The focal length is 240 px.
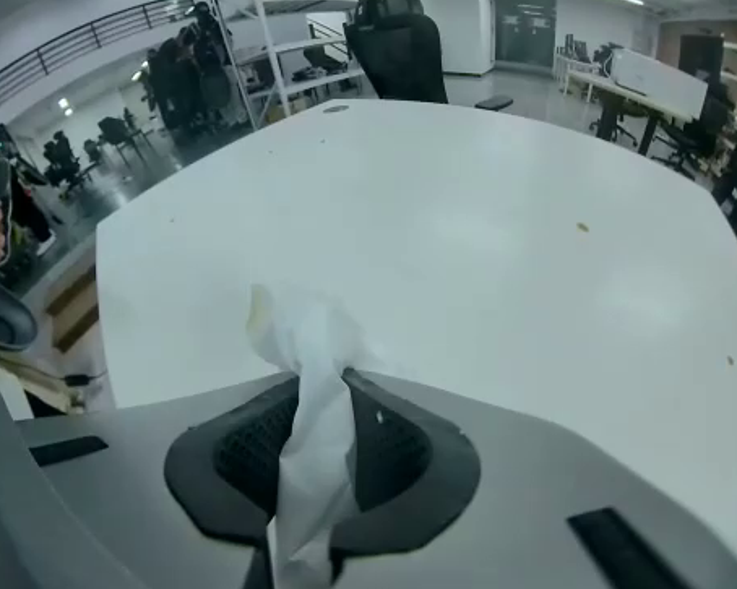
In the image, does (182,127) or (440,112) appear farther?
(182,127)

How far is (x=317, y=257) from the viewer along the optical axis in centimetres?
17.3

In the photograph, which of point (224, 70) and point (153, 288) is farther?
point (224, 70)

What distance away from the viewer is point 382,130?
319mm

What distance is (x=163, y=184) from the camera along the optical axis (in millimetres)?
304

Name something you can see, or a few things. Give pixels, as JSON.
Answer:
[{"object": "tissue", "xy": [312, 466]}]

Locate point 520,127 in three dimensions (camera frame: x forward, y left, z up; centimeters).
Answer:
(30.4, -24.5, 24.3)

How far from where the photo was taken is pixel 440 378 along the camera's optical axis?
0.392 feet

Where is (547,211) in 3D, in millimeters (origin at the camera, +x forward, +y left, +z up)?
(185, -157, 64)

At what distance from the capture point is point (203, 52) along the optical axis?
4.804 ft

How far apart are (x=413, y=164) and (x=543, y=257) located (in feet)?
0.532

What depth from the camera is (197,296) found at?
157 millimetres

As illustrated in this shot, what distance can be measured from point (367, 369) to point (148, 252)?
250mm

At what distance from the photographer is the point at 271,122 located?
1850 mm

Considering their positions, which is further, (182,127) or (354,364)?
(182,127)

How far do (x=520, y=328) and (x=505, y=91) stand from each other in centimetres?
533.1

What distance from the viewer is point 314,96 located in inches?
104.44
